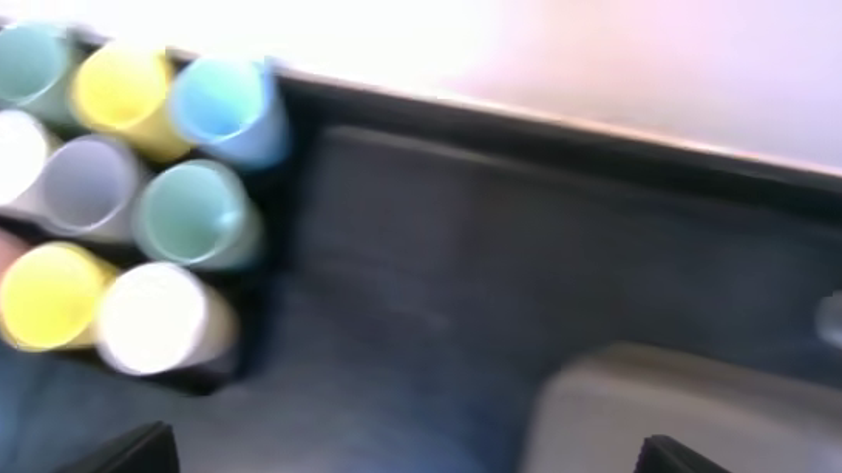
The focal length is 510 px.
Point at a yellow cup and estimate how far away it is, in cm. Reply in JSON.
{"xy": [57, 280], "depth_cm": 35.8}
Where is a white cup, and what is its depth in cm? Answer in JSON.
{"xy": [167, 319], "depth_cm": 34.1}
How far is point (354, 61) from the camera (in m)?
0.375
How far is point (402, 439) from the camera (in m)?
0.398
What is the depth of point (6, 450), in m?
0.425
